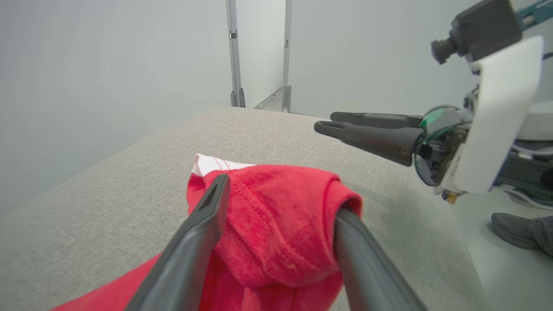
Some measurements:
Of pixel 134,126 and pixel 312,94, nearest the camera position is pixel 134,126.
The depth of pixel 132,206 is twenty-three centimetres.
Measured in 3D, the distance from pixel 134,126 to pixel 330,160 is sixty-three centimetres.
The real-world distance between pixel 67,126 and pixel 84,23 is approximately twenty-four centimetres.
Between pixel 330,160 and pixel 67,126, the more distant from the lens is pixel 67,126.
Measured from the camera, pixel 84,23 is forty-seven centimetres away.
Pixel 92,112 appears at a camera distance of fifty-four centimetres.
